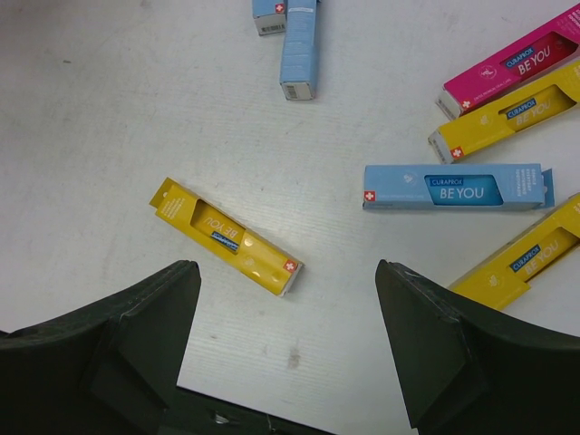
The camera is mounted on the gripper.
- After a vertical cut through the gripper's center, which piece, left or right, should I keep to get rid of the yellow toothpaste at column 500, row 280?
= left
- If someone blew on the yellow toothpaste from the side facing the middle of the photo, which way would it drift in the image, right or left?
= right
